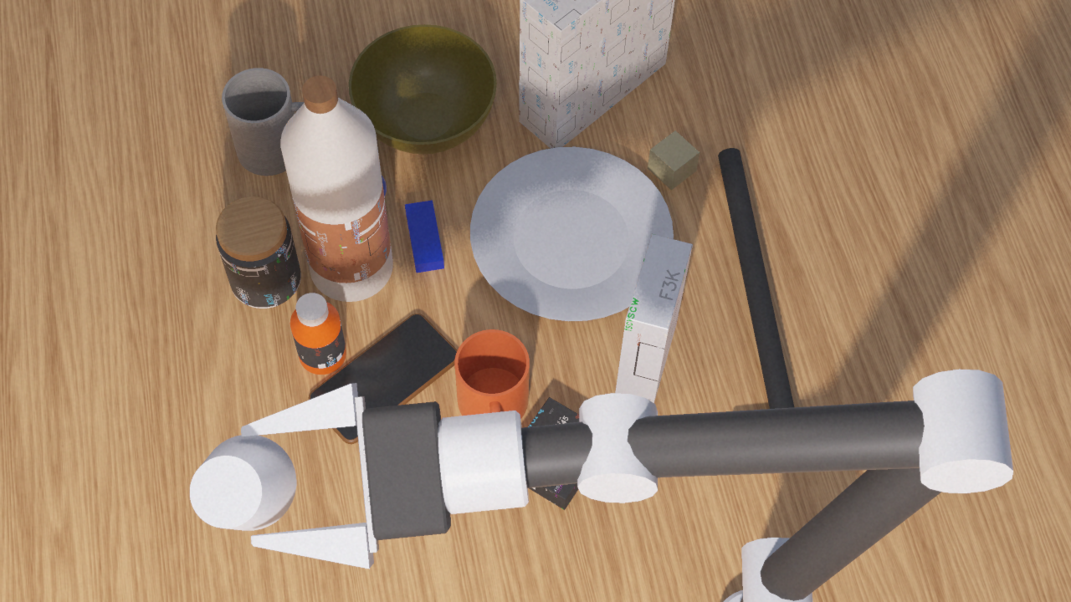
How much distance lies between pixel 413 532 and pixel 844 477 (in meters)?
0.563

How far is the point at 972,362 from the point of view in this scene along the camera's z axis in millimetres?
1581

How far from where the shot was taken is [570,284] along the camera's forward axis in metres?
1.613

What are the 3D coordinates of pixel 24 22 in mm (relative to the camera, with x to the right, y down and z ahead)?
(-588, -321, 1772)

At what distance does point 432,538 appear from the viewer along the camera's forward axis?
4.861 ft

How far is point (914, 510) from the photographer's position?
108.1 cm

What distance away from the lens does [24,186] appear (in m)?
1.666

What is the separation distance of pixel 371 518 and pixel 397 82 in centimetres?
71.8

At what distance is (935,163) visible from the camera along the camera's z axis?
1697 mm

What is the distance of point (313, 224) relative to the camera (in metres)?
1.478

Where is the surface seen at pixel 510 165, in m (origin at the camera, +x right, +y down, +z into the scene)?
(-0.027, -0.147, 1.666)

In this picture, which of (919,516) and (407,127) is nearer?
(919,516)

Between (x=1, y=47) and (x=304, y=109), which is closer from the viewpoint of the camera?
(x=304, y=109)

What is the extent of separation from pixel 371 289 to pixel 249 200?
159mm

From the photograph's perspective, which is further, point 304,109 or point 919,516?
point 919,516

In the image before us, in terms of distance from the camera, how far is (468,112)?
170.7 cm

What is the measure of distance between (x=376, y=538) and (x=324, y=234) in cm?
44.7
